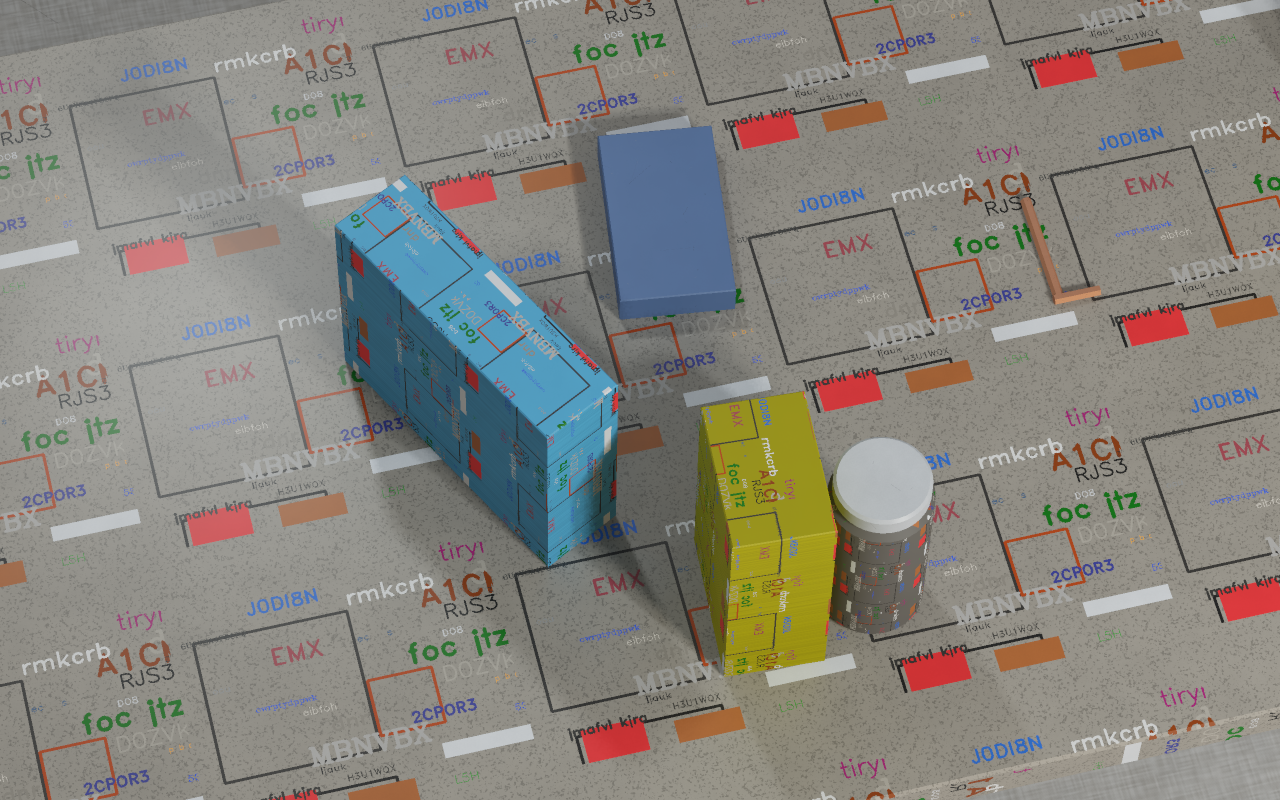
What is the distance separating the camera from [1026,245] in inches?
124.36

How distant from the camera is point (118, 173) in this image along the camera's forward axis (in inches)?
125.10

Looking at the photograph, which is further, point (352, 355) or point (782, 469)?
point (352, 355)

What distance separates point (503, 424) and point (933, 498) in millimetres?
265

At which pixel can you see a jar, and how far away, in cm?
[880,533], 290.2 cm

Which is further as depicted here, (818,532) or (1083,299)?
(1083,299)

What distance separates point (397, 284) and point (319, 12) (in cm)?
36.1

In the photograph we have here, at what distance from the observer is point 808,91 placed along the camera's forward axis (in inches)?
126.65

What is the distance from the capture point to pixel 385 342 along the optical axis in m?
3.02

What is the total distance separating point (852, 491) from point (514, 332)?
0.745 ft

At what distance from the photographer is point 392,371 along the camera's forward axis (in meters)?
3.05

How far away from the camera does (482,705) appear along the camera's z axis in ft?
9.80

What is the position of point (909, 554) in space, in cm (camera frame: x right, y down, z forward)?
(16.3, 9.4, 292.8)

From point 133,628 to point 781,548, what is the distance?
0.43 m

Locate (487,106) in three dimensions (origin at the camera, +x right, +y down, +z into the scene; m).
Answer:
(-0.101, -0.195, 3.208)

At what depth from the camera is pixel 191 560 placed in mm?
3034

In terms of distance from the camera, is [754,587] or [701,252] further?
[701,252]

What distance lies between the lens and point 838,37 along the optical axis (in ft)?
10.63
